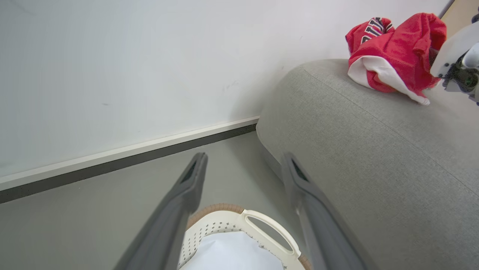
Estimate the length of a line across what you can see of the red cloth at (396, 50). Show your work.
Actual size ≈ 14.8 cm
Opposite edges: (348, 44), (429, 55)
Size in the image = √((429 − 348)² + (55 − 44)²) = 82 px
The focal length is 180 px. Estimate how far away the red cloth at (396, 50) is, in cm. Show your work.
Distance from the camera = focal length × actual size ÷ size in the image = 180 × 14.8 ÷ 82 = 32.5 cm
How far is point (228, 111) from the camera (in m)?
0.595
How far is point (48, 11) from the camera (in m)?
0.233
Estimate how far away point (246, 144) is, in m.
0.683
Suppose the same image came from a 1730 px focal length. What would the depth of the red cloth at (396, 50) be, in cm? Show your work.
Distance from the camera = focal length × actual size ÷ size in the image = 1730 × 14.8 ÷ 82 = 312.2 cm
